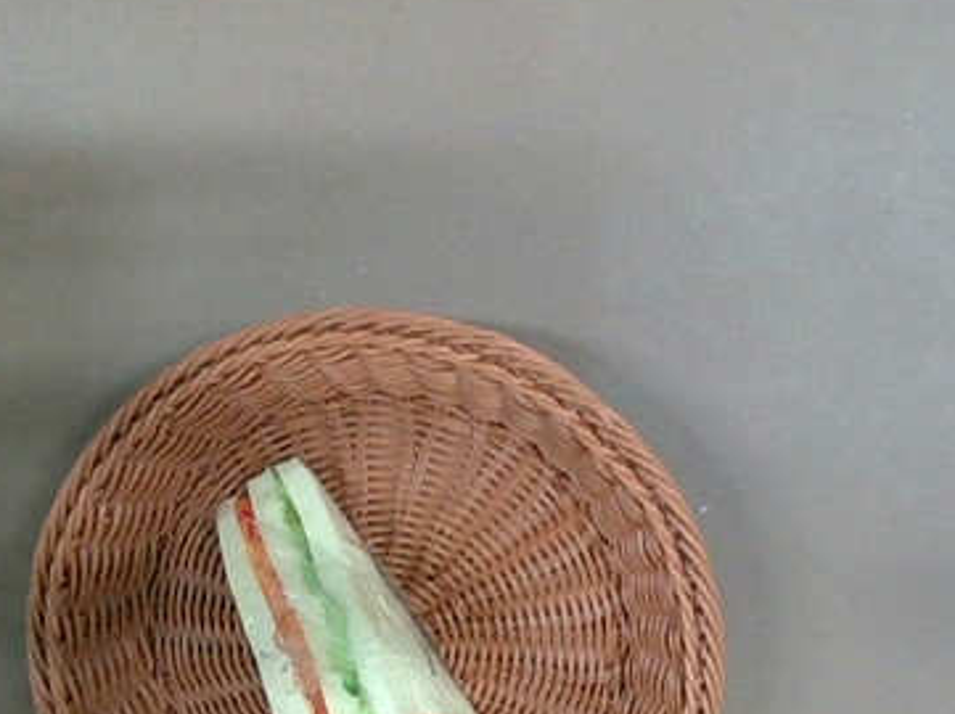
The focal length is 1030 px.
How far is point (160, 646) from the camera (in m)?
0.48
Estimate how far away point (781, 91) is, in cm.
43.3
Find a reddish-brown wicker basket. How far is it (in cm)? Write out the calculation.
Position in the image: (562, 712)
Edges: (30, 646), (718, 646)
Size in the image = 718 − 30 = 688 px
True size ≈ 28.8 cm
Distance from the camera = focal length × true size / size in the image = 1030 × 28.8 / 688 = 43.1 cm
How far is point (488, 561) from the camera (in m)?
0.45
